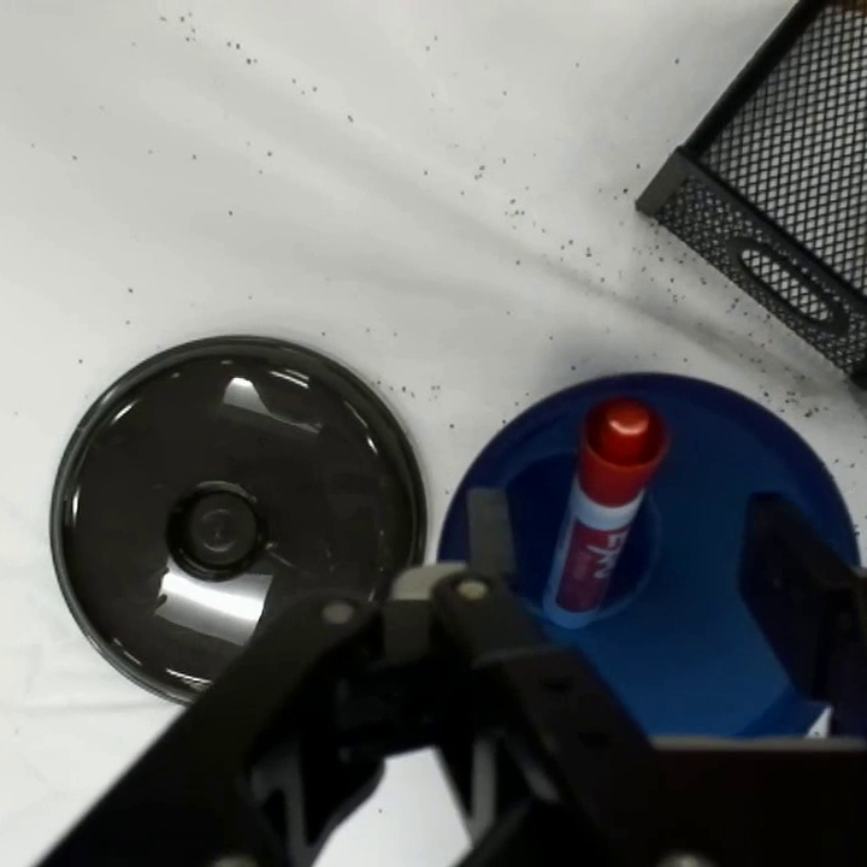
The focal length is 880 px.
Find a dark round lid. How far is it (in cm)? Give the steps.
Location: (236, 497)
Edge pixels: (62, 589), (386, 409)
Span in the image = √((386 - 62)² + (589 - 409)²) = 371 px
Physical span ≈ 11.8 cm
Distance = focal length × physical span / span in the image = 880 × 11.8 / 371 = 28.0 cm
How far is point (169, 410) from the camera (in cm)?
28.3
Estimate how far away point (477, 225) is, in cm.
29.0
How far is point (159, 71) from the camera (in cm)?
28.9
